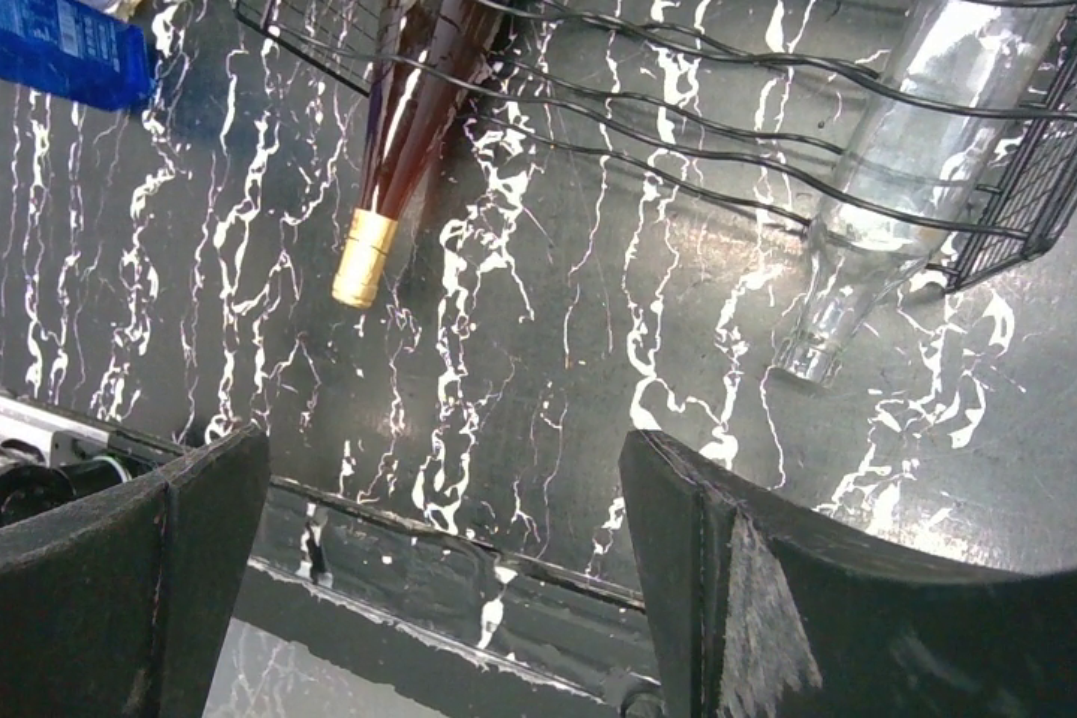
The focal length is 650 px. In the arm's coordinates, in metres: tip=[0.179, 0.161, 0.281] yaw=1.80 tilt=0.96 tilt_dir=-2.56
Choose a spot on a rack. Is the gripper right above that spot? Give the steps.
Rack: pixel (1004, 232)
Spot straight below the gripper: (661, 395)
Gap right in the picture ~ 0.168 m
Gap up in the picture ~ 0.082 m
Picture right, in the arm's axes = (cos(yaw), sin(yaw)) = (cos(1.80), sin(1.80)) = (-0.227, 0.974)
Picture up, in the arm's axes = (-sin(yaw), cos(yaw)) = (-0.974, -0.227)
Move = gap right * picture right + gap up * picture up = 0.168 * (-0.227, 0.974) + 0.082 * (-0.974, -0.227) = (-0.118, 0.145) m
New position = tip + move = (0.179, 0.161) + (-0.118, 0.145) = (0.061, 0.306) m
Length of the move = sqrt((-0.118)**2 + 0.145**2) = 0.187 m
Lined up (within 0.02 m)? 0.187 >= 0.02, so no
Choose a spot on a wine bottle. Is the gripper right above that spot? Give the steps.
Wine bottle: pixel (440, 41)
Spot straight below the gripper: (661, 395)
Gap right in the picture ~ -0.115 m
Gap up in the picture ~ 0.213 m
Picture right, in the arm's axes = (cos(yaw), sin(yaw)) = (cos(1.80), sin(1.80)) = (-0.227, 0.974)
Picture up, in the arm's axes = (-sin(yaw), cos(yaw)) = (-0.974, -0.227)
Move = gap right * picture right + gap up * picture up = -0.115 * (-0.227, 0.974) + 0.213 * (-0.974, -0.227) = (-0.181, -0.160) m
New position = tip + move = (0.179, 0.161) + (-0.181, -0.160) = (-0.002, 0.001) m
Length of the move = sqrt((-0.181)**2 + (-0.160)**2) = 0.242 m
Lined up (within 0.02 m)? 0.242 >= 0.02, so no
